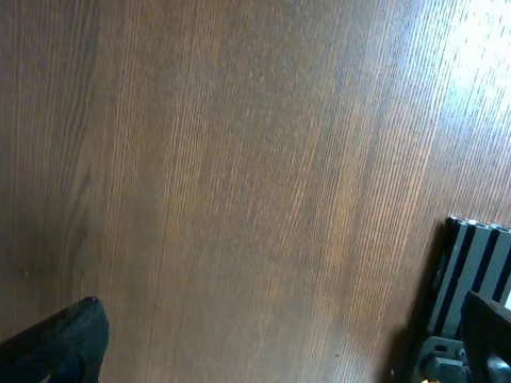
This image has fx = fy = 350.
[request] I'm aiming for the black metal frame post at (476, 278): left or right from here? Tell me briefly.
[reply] Right, as far as I can tell.
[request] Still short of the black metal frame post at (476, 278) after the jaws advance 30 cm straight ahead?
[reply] no
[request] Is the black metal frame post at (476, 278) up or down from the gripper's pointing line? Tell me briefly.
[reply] Move down.
